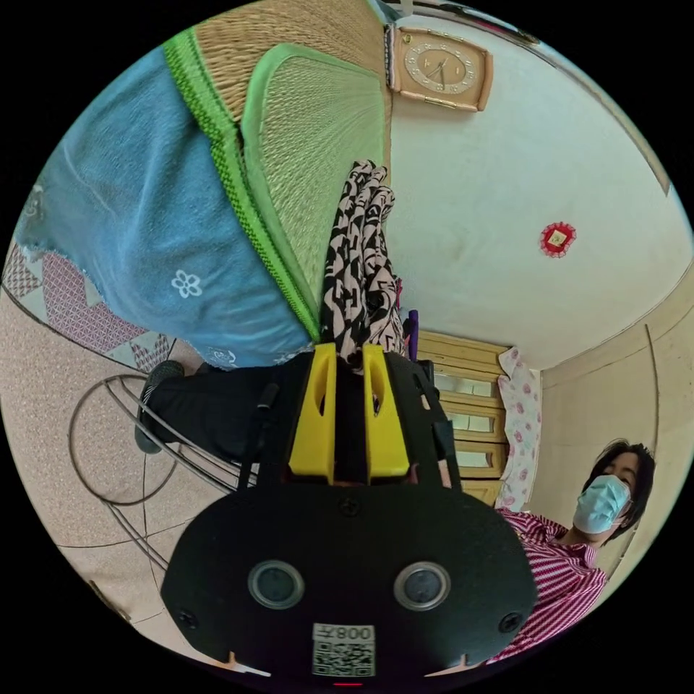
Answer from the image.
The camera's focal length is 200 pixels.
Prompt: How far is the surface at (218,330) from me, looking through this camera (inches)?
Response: 6.5 inches

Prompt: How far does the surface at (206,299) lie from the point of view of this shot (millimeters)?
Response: 120 millimeters

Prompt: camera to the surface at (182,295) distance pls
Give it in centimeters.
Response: 11.0 centimeters

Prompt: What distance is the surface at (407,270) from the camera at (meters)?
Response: 1.433 meters

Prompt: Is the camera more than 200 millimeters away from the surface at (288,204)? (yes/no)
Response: no

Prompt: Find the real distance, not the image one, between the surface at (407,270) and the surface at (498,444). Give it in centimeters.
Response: 185.9 centimeters

